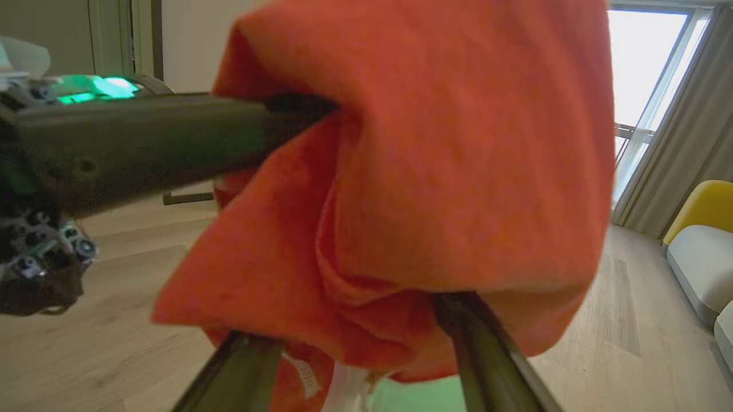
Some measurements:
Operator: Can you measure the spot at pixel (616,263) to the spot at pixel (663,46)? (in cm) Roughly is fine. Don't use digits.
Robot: Two hundred thirty-six centimetres
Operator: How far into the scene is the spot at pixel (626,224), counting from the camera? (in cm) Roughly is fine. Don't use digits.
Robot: Two hundred seventy-seven centimetres
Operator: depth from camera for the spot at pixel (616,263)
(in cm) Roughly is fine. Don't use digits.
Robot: One hundred seventy-three centimetres
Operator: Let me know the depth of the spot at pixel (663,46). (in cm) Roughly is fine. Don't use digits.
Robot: Two hundred forty-nine centimetres
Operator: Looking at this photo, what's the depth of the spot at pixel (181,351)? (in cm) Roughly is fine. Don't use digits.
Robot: Sixty-five centimetres
